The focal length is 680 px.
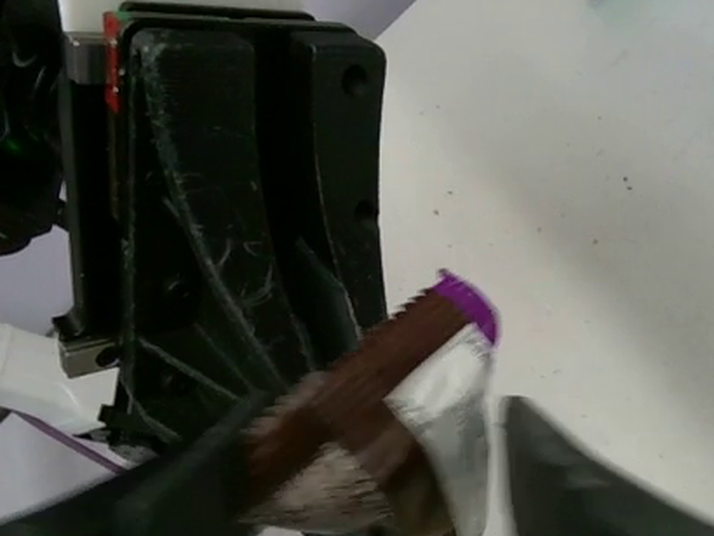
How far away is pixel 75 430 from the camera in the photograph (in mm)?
547

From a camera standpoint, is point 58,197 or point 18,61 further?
point 58,197

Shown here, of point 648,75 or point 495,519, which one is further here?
point 648,75

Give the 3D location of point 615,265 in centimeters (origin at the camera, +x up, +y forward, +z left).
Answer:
(0.2, 51.5, -20.0)

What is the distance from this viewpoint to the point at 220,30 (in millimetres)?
159

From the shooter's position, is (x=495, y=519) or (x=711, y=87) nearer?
(x=495, y=519)

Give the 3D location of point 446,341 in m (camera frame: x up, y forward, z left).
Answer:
(-0.014, 0.129, -0.017)

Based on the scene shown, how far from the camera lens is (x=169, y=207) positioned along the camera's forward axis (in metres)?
0.17

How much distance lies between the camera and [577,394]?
1.601 ft

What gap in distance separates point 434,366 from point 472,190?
515 millimetres

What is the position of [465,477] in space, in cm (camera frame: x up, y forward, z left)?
(-4.1, 12.9, -2.1)

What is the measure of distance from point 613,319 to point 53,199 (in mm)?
388

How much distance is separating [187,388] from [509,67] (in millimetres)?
560

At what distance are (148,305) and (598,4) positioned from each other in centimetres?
59.1

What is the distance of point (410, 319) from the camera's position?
132mm

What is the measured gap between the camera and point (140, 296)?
173mm

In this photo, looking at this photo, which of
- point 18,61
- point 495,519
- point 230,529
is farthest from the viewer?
point 495,519

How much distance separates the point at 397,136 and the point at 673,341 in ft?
1.17

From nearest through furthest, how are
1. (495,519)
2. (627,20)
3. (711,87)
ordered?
(495,519), (711,87), (627,20)

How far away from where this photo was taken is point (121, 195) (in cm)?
16.9

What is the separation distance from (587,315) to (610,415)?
8.1cm

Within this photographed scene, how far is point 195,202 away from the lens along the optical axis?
0.496 ft

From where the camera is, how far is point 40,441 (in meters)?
0.83
